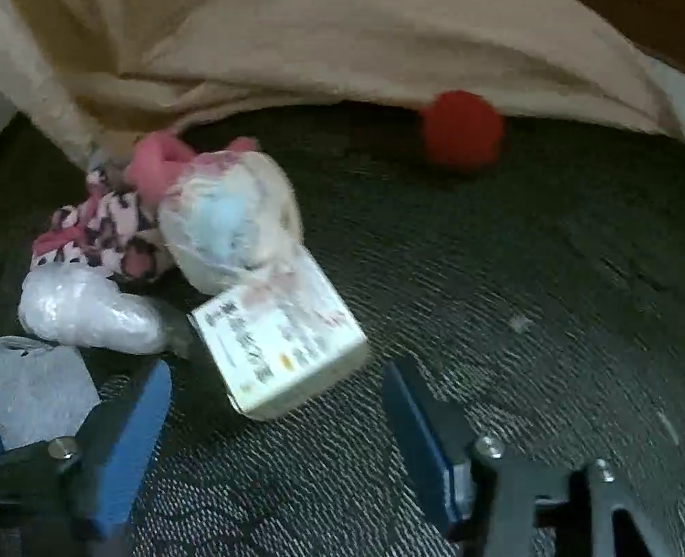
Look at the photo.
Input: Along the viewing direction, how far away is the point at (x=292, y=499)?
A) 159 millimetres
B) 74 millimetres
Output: A
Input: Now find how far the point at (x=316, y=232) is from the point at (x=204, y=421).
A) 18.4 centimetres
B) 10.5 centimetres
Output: B
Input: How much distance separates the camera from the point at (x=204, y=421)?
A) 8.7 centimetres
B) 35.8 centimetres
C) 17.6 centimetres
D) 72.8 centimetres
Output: C
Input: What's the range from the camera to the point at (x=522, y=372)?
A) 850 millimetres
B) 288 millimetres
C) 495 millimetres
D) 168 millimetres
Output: D
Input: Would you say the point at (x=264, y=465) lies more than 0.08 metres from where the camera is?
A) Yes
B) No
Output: A
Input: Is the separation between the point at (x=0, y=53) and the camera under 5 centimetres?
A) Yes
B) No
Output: B
